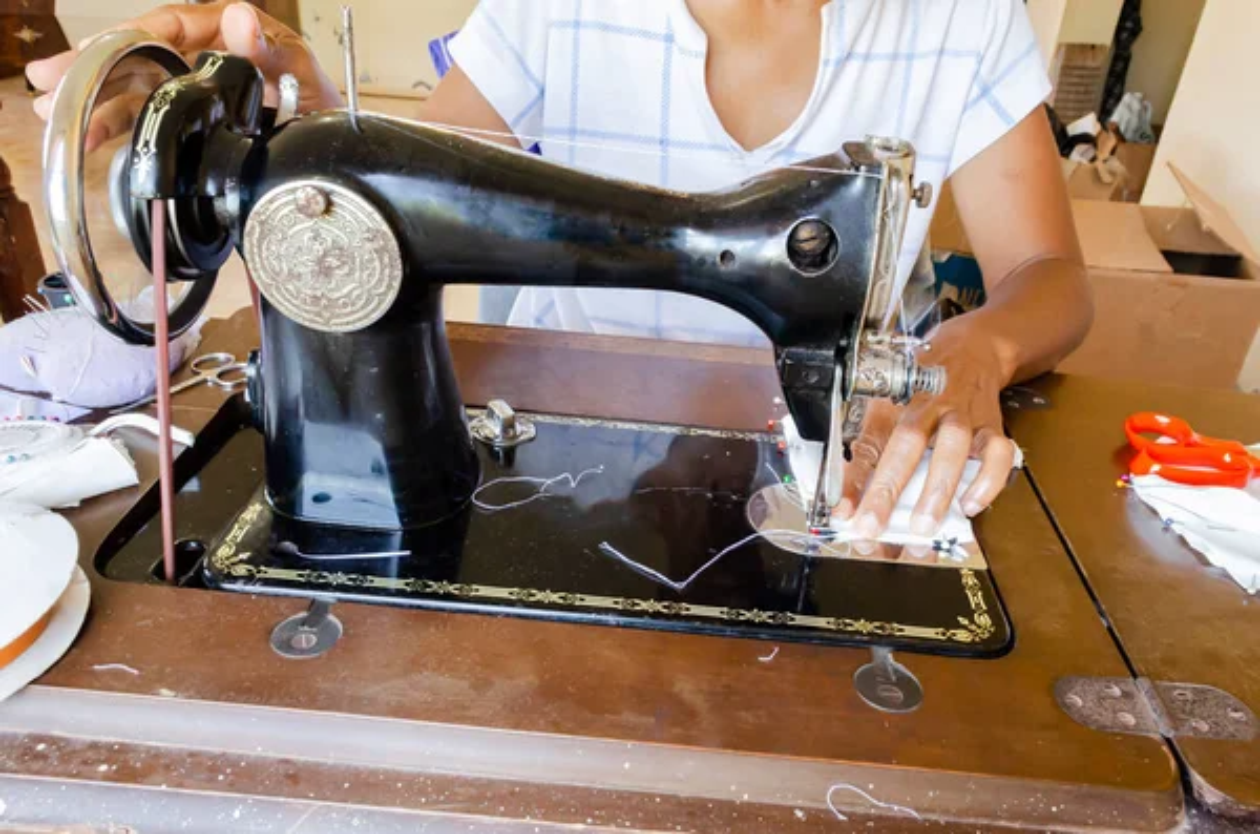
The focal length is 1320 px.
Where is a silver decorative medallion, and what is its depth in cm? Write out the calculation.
Position in the image: (324, 257)
Opposite edges: (259, 204), (389, 307)
Apparent size = √((389 - 259)² + (307 - 204)²) = 166 px
True size ≈ 7.6 cm
Distance = focal length × true size / apparent size = 1320 × 7.6 / 166 = 60.4 cm
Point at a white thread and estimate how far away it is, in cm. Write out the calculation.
Position in the image: (715, 559)
Opposite edges: (605, 555), (826, 536)
Apparent size = √((826 - 605)² + (555 - 536)²) = 222 px
True size ≈ 11.1 cm
Distance = focal length × true size / apparent size = 1320 × 11.1 / 222 = 66.0 cm
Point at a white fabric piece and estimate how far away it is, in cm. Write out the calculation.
Position in the image: (904, 507)
Opposite edges: (788, 463), (973, 528)
Apparent size = √((973 - 788)² + (528 - 463)²) = 196 px
True size ≈ 10.4 cm
Distance = focal length × true size / apparent size = 1320 × 10.4 / 196 = 70.0 cm
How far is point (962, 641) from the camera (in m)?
0.600
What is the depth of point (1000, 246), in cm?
96.0
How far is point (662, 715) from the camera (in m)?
0.553
